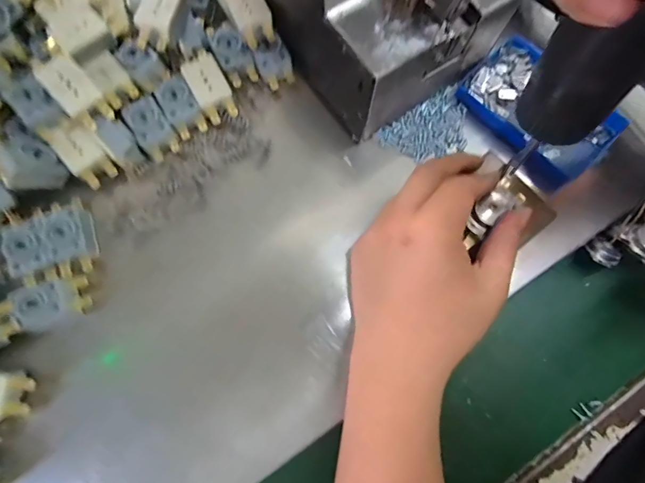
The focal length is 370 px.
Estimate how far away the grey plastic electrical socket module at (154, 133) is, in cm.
28.3
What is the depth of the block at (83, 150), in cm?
27.7
